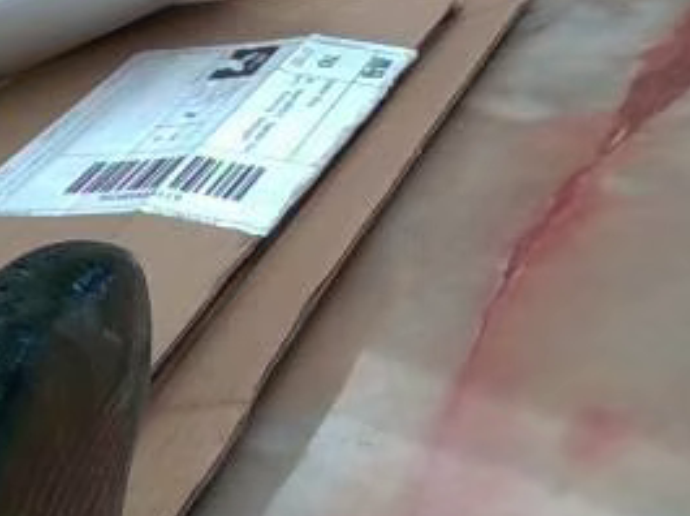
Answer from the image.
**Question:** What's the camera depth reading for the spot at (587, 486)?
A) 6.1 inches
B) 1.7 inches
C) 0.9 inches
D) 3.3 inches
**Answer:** A

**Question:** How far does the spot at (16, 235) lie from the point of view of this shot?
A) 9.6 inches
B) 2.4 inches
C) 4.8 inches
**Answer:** A

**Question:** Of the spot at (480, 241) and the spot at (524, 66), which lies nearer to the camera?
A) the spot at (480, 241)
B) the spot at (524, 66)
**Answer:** A

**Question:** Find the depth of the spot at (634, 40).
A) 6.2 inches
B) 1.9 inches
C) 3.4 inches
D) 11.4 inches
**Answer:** D

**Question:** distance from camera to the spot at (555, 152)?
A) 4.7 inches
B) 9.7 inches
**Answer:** B

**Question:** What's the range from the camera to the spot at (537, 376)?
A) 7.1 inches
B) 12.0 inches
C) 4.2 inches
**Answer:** A

